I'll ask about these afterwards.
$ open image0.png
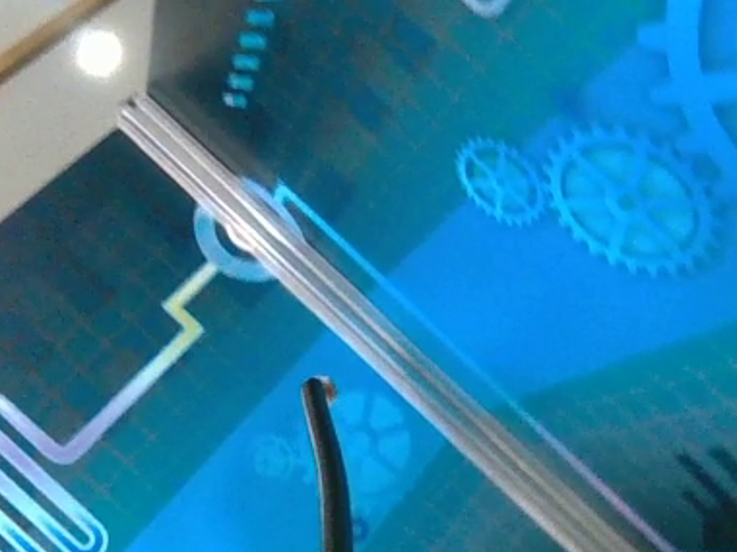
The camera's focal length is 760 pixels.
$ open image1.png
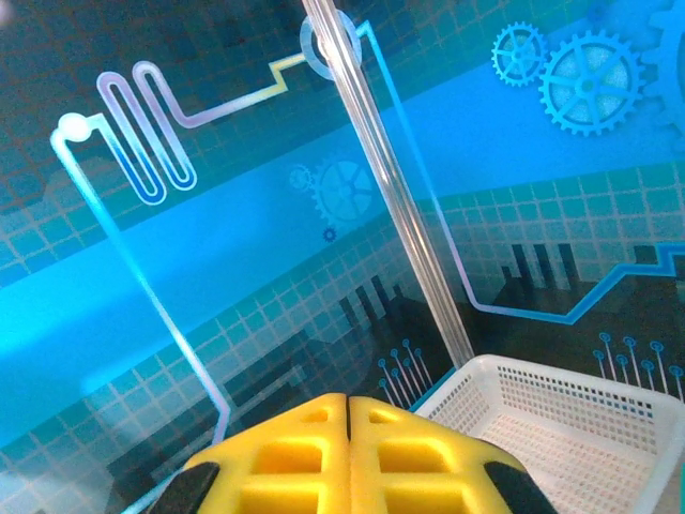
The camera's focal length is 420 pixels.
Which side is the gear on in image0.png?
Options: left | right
right
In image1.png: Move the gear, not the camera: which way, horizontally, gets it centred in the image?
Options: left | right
left
